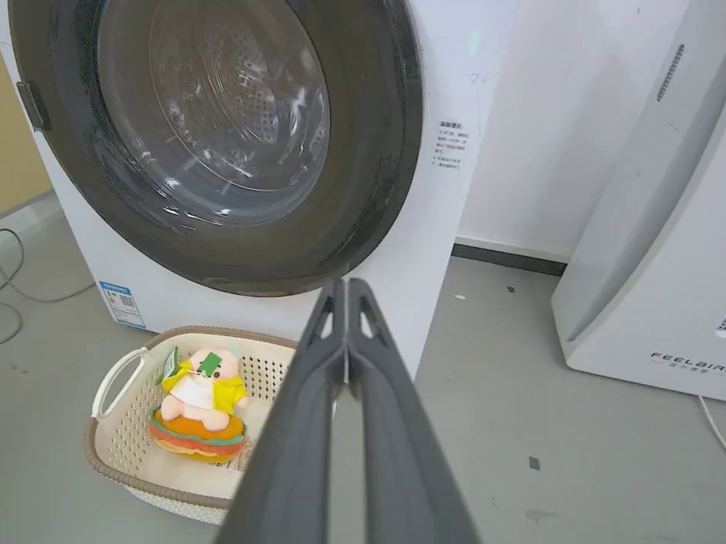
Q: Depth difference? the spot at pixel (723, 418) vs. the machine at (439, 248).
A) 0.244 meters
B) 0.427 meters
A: A) 0.244 meters
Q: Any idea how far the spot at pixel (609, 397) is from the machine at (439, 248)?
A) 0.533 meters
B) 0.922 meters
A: A) 0.533 meters
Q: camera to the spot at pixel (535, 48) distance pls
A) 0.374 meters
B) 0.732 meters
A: B) 0.732 meters
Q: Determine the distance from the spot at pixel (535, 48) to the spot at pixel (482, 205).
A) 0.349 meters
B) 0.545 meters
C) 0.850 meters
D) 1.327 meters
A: A) 0.349 meters
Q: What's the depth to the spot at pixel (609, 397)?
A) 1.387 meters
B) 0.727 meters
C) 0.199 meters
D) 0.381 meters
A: B) 0.727 meters
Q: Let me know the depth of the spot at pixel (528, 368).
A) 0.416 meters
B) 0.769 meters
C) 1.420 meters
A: B) 0.769 meters
